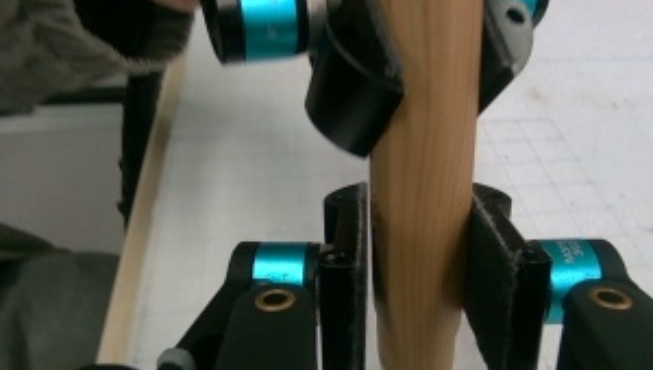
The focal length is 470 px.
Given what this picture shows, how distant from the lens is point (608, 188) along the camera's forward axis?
25.8 cm

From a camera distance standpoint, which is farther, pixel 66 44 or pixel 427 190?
pixel 66 44

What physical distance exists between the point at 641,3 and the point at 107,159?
1193 mm

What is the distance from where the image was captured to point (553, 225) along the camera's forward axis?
0.239 metres

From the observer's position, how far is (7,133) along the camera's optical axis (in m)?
1.330

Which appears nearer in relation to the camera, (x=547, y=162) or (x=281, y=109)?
(x=547, y=162)

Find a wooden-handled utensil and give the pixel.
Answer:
(423, 164)

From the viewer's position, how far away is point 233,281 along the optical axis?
0.245 feet

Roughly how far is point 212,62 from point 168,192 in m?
0.133

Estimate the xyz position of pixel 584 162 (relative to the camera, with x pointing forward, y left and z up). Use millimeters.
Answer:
(274, -156, 14)

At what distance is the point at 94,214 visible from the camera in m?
1.127

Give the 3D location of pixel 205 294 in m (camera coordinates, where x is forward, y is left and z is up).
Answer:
(0.214, 0.053, -0.049)

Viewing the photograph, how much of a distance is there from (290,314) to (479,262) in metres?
0.037

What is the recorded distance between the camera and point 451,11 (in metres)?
0.068

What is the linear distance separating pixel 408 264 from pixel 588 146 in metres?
0.252

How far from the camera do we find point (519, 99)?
32.1cm

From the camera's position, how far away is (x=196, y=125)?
302mm

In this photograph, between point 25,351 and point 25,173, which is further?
point 25,173
